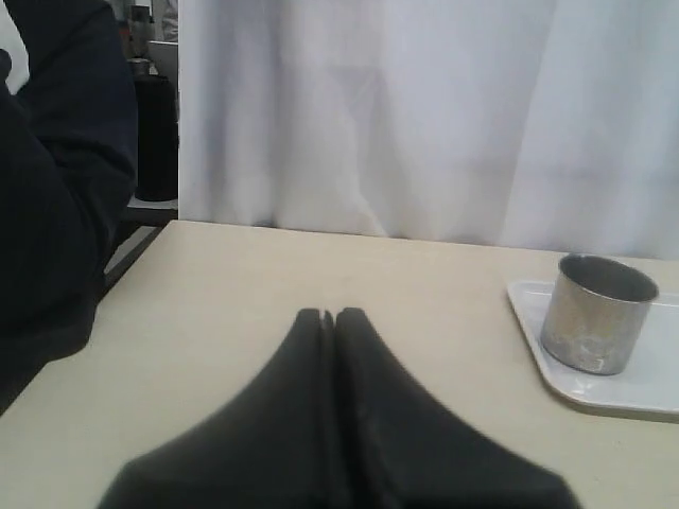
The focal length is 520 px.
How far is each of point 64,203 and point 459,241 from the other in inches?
18.73

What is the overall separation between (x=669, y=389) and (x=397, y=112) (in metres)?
0.39

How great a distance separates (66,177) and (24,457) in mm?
209

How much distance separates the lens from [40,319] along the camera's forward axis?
1.355 feet

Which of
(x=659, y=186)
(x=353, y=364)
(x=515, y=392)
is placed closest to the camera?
(x=353, y=364)

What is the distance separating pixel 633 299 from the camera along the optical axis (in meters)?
0.46

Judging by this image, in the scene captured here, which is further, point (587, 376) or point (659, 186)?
point (659, 186)

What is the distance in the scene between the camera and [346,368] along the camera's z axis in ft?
0.30

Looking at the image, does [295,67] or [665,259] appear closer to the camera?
[295,67]

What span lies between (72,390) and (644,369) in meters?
0.48

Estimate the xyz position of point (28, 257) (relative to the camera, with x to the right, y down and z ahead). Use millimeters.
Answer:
(-224, 19, 382)

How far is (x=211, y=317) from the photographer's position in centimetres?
50.9

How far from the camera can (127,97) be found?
492 mm

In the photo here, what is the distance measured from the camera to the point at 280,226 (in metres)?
0.70

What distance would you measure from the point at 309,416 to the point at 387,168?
0.59 m

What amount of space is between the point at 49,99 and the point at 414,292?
1.282 ft

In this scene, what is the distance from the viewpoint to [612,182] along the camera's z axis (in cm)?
65.5

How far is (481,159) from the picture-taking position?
64.5cm

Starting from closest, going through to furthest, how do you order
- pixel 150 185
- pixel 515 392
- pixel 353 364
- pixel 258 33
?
pixel 353 364 < pixel 515 392 < pixel 258 33 < pixel 150 185

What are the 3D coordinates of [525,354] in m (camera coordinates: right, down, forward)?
(0.172, 0.114, 0.483)

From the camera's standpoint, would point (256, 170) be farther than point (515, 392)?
Yes

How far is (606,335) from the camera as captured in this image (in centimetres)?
44.3

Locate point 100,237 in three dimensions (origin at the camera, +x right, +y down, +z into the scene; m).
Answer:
(-0.204, 0.005, 0.452)
